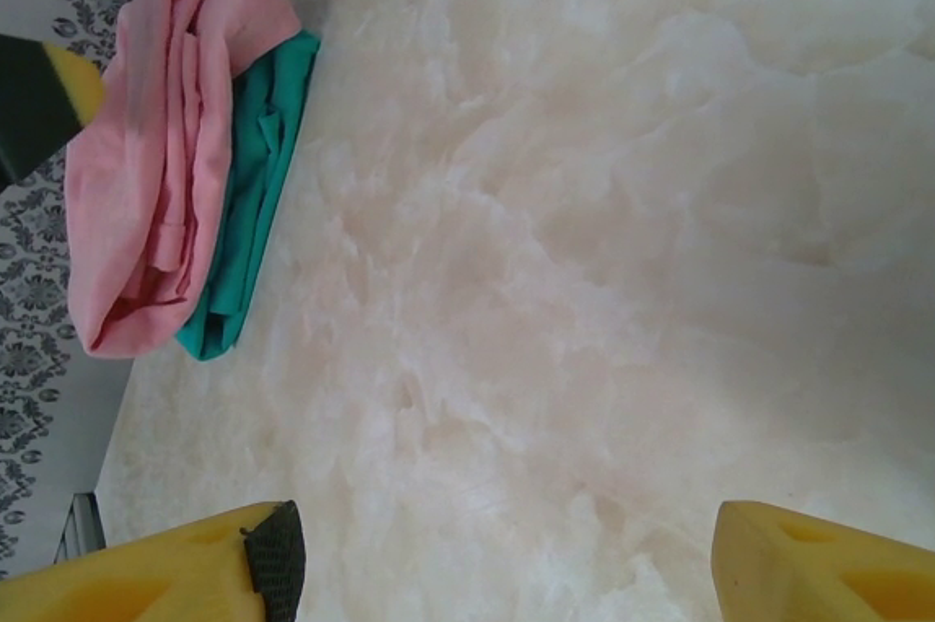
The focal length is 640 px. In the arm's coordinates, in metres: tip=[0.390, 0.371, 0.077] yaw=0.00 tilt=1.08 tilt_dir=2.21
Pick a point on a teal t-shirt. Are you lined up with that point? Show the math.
Teal t-shirt: pixel (256, 171)
Spot straight below the gripper: (728, 526)
Gap right in the image ≈ -0.238 m
Gap up in the image ≈ 0.176 m
Image right, in the arm's axes = (cos(yaw), sin(yaw)) = (cos(0.00), sin(0.00)) = (1.000, 0.000)
Image up, in the arm's axes = (-sin(yaw), cos(yaw)) = (0.000, 1.000)
Move = gap right × image right + gap up × image up = -0.238 × (1.000, 0.000) + 0.176 × (0.000, 1.000) = (-0.238, 0.176) m
New position = tip + move = (0.390, 0.371) + (-0.238, 0.176) = (0.152, 0.547) m
Distance to move = √((-0.238)² + 0.176²) = 0.296 m
Lined up (within 0.02 m)? 0.296 ≥ 0.02, so no
